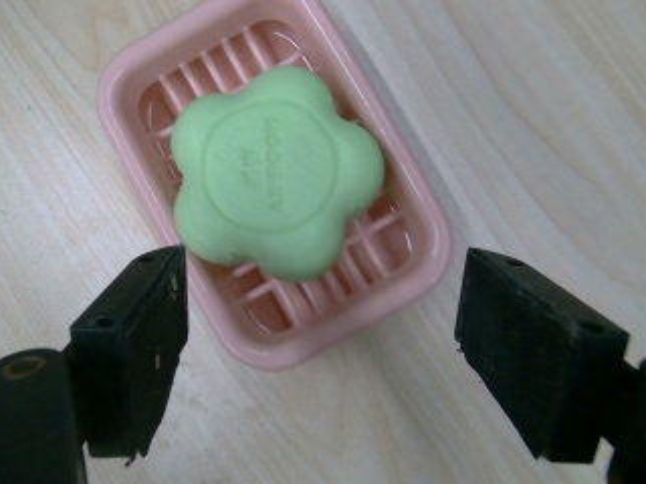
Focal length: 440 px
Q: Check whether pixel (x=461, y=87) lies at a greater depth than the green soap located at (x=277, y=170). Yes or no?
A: Yes.
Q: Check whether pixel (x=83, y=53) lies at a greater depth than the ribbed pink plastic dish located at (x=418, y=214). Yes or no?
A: Yes.
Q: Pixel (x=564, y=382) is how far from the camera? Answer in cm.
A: 7
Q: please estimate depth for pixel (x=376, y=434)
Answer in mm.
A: 174
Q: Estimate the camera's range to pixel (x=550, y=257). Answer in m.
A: 0.18
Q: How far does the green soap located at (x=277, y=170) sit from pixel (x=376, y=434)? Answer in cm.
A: 11
